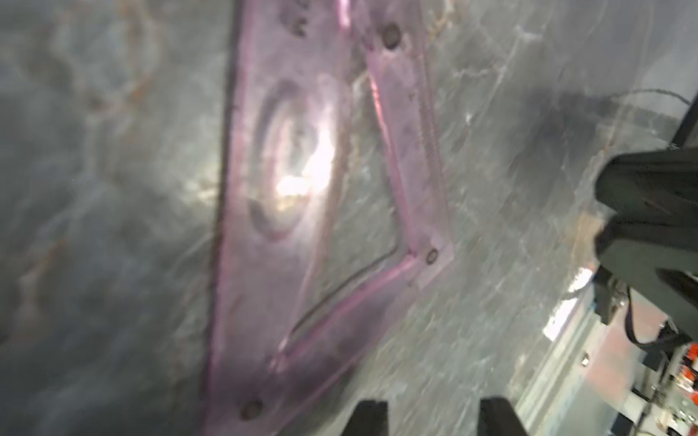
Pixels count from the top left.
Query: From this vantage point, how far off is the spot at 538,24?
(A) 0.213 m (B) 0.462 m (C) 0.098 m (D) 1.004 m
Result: C
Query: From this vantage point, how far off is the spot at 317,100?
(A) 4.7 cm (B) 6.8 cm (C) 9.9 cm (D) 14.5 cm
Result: B
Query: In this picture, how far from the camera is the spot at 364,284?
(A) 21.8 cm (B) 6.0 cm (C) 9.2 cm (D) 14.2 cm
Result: C
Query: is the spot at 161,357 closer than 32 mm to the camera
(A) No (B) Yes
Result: A
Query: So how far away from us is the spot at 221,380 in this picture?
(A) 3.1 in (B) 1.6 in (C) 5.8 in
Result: A
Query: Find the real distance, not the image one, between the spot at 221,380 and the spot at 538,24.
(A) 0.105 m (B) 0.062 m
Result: A
